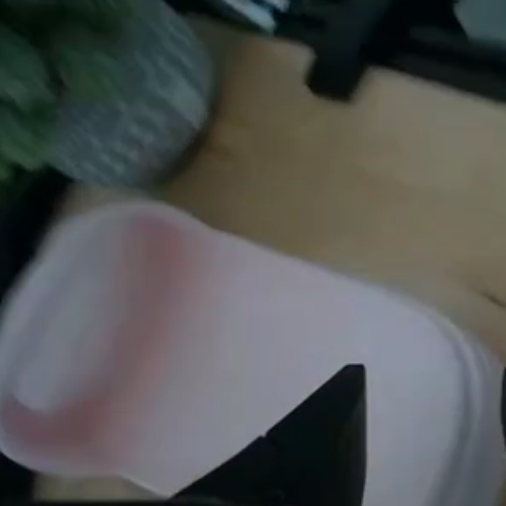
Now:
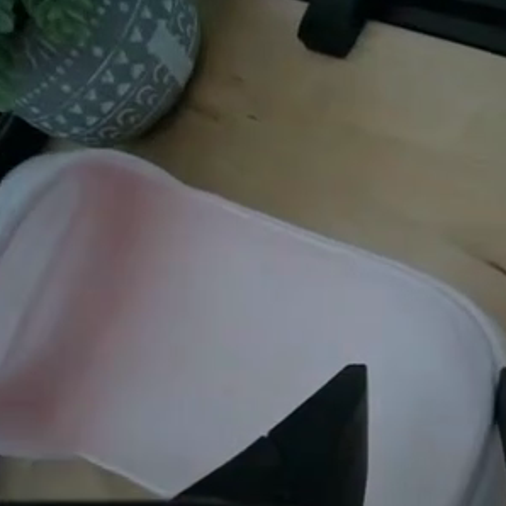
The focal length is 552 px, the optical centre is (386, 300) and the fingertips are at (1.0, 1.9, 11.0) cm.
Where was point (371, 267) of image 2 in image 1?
[377, 301]
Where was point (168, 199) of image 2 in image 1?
[192, 243]
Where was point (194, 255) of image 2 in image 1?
[216, 294]
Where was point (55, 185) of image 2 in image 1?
[98, 236]
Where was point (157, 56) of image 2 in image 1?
[176, 108]
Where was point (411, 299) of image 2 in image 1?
[414, 330]
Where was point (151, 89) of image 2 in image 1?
[172, 136]
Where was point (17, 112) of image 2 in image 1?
[49, 161]
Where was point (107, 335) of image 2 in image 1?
[141, 368]
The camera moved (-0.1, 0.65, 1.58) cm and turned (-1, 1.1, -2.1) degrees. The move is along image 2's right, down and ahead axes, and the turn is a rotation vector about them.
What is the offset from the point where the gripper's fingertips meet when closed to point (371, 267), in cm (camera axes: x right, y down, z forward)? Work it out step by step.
In image 1: (377, 301)
Lens distortion: small
With the camera's turn undone = (377, 301) rotated by (1, -1.1, 2.1) degrees = (367, 291)
Disparity in y = 291 − 267 = 24 px
Pixels from centre = 291 − 300 = -9 px
Depth = (focal length × move down − pixels from centre × move ahead) ÷ disparity = (552 × 0.65 − (-9) × 1.58) ÷ 24 = (358.8 − (-14.22)) ÷ 24 = 373.02 ÷ 24 = 15.5 cm
Right of the camera = (x − centre x) × depth ÷ focal length = (371 − 386) × 15.5 ÷ 552 = -0.4 cm
Down from the camera = (y − centre y) × depth ÷ focal length = (267 − 300) × 15.5 ÷ 552 = -0.9 cm
From the fingertips = (right, down, depth) − fingertips = (-0.4, -0.9, 15.5) − (1.0, 1.9, 11.0) = (-1.4, -2.8, 4.5) cm
Would the fingertips close on that exact spot? no
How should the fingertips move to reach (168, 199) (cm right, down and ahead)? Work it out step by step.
In image 1: (192, 243)
Lens distortion: small
With the camera's turn undone = (192, 243) rotated by (1, -1.1, 2.1) degrees = (182, 225)
Disparity in y = 225 − 199 = 26 px
Pixels from centre = 225 − 300 = -75 px
Depth = (focal length × move down − pixels from centre × move ahead) ÷ disparity = (552 × 0.65 − (-75) × 1.58) ÷ 26 = (358.8 − (-118.5)) ÷ 26 = 477.3 ÷ 26 = 18.4 cm
Right of the camera = (x − centre x) × depth ÷ focal length = (168 − 386) × 18.4 ÷ 552 = -7.3 cm
Down from the camera = (y − centre y) × depth ÷ focal length = (199 − 300) × 18.4 ÷ 552 = -3.4 cm
From the fingertips = (right, down, depth) − fingertips = (-7.3, -3.4, 18.4) − (1.0, 1.9, 11.0) = (-8.3, -5.3, 7.4) cm
Would the fingertips close on that exact spot? no
